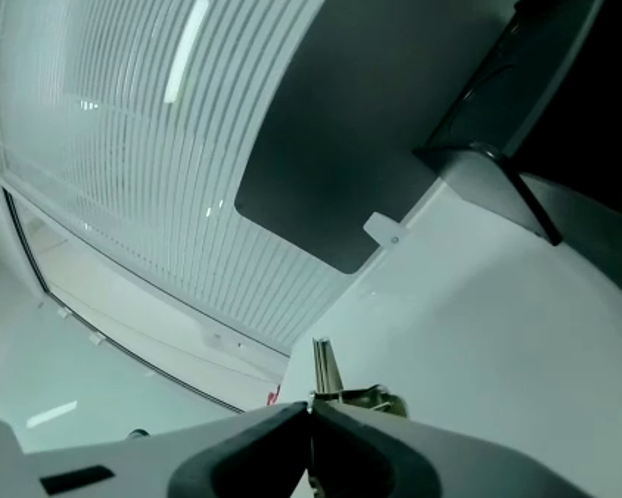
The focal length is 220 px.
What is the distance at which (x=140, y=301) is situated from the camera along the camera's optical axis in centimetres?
156.3

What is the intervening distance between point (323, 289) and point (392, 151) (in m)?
0.285

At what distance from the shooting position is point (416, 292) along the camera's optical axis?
22.1 centimetres

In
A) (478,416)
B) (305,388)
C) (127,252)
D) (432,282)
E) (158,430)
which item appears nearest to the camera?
(478,416)

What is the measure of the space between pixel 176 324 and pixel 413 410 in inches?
75.83

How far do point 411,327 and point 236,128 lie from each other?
1.216 feet

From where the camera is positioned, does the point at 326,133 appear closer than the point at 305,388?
Yes

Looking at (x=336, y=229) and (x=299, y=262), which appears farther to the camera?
(x=299, y=262)

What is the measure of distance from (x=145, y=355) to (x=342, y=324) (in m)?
1.502

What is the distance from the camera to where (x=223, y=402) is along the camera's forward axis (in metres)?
1.125

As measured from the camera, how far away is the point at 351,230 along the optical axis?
346mm

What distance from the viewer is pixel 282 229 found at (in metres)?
0.370

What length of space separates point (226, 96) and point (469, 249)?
383 millimetres

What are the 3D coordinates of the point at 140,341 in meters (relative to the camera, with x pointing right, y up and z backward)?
(-1.322, -0.652, -1.357)

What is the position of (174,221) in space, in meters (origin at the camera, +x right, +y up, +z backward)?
(-0.296, 0.069, -0.450)

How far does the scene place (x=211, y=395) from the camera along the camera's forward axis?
112.6 centimetres

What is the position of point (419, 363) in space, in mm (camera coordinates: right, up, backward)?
(92, -92, -158)

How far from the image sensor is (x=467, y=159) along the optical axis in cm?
12.7

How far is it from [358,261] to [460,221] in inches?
7.17

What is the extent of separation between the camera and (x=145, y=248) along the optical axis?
1.684 feet

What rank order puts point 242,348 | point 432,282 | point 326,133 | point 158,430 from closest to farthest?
point 432,282 → point 326,133 → point 158,430 → point 242,348

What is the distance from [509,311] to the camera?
0.112m
